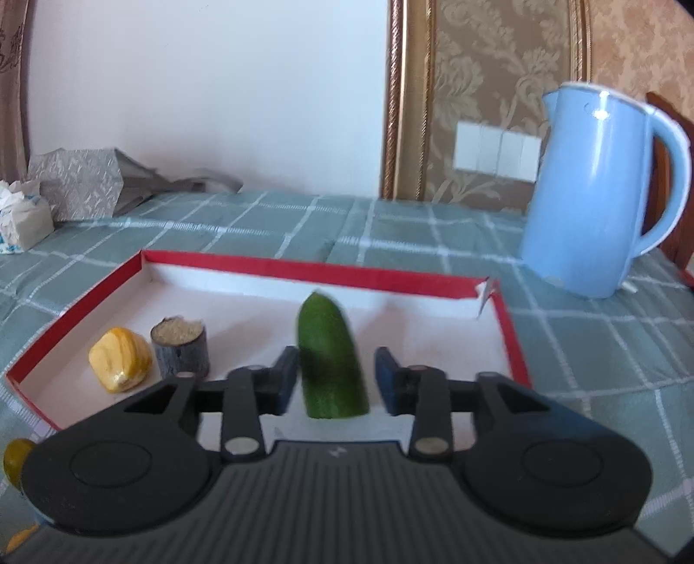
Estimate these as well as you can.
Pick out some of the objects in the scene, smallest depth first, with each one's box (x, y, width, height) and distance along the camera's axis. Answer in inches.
green cucumber piece: [297, 292, 73, 127]; 5.2 in
yellow fruit: [88, 327, 64, 66]; 6.6 in
dark cylindrical piece: [151, 317, 59, 62]; 6.7 in
white box with red rim: [6, 250, 523, 198]; 10.1 in
silver patterned bag: [28, 148, 166, 73]; 16.7 in

